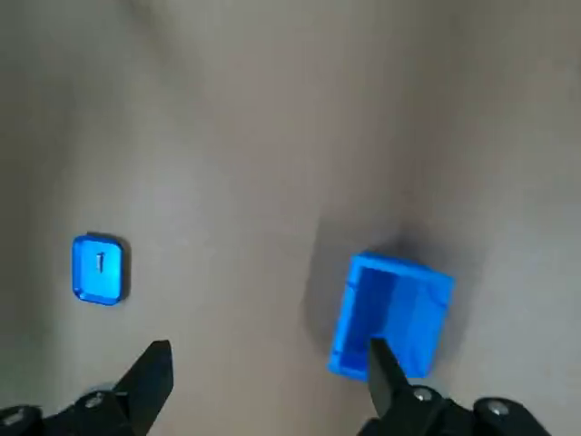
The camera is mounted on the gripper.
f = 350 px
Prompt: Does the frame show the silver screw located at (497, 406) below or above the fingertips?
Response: Below.

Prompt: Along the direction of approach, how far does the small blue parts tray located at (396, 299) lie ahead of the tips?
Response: 0.313 m.

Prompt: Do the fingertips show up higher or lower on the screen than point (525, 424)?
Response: Higher.

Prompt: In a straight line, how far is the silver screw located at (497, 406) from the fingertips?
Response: 0.090 m.

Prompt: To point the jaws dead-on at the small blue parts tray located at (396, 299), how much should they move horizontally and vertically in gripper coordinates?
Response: 0.149 m right; 0.090 m down.

